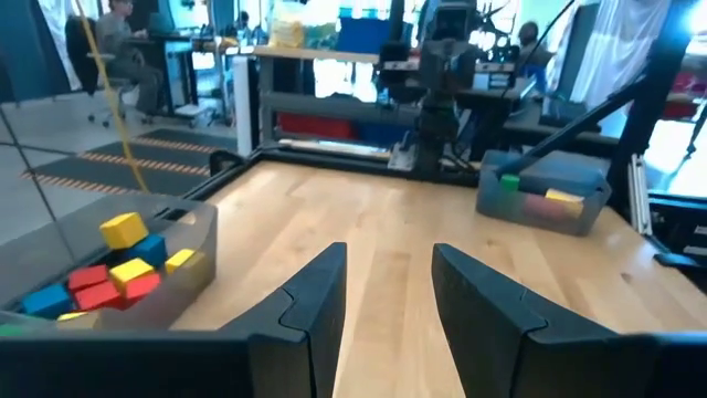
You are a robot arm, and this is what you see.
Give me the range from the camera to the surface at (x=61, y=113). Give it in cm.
399.6 cm.
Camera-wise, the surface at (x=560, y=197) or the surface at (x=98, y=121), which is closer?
The surface at (x=560, y=197).
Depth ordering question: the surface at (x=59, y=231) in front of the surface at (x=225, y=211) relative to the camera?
Yes.
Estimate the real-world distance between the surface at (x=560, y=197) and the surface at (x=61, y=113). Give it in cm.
510.8 cm.
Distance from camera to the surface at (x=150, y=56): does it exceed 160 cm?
Yes.
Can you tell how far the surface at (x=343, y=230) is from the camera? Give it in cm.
54.1 cm.
